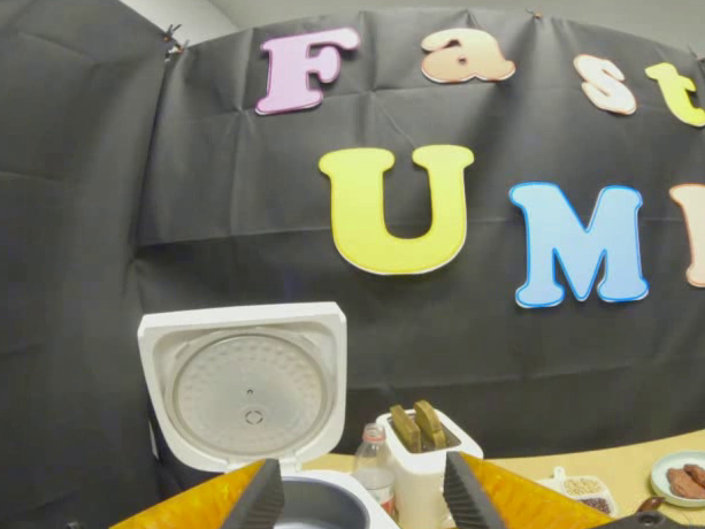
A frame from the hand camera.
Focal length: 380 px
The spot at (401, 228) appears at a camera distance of 34.0 inches.
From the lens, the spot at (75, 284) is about 27.4 inches away.
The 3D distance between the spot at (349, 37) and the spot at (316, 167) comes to 20.6 inches.
